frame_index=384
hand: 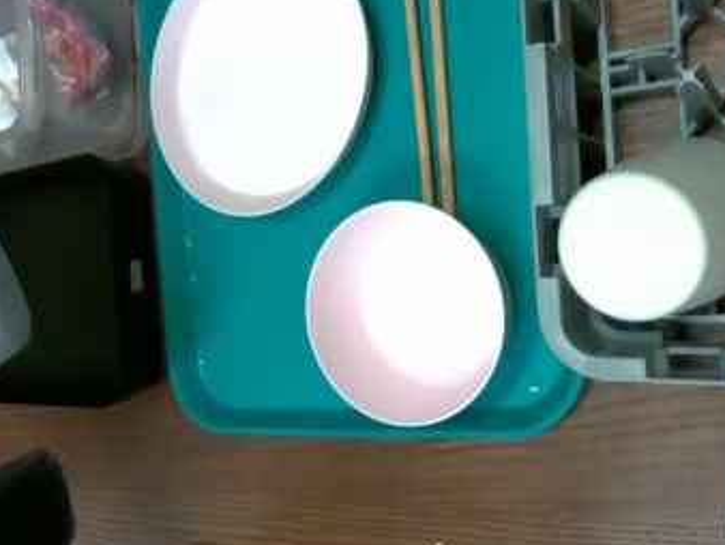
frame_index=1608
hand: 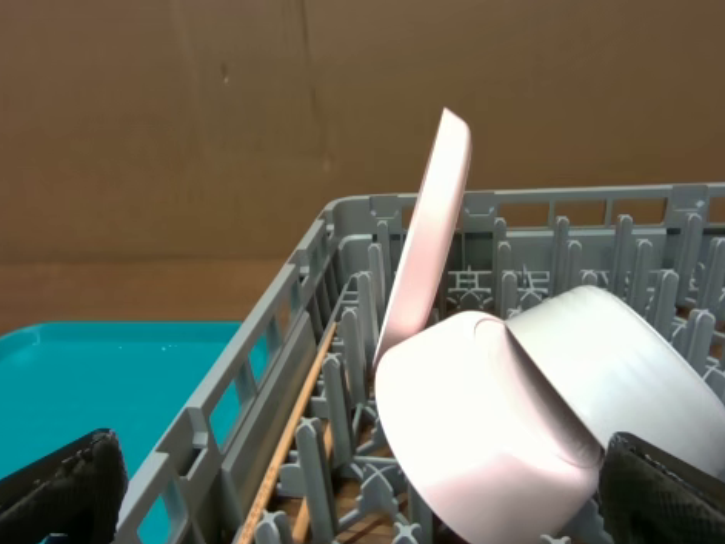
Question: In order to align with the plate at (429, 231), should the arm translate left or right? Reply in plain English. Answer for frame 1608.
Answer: Should be right.

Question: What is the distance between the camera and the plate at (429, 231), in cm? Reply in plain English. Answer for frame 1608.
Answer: That's 26.9cm.

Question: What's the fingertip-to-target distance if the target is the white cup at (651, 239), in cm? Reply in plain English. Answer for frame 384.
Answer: Roughly 18.4cm.

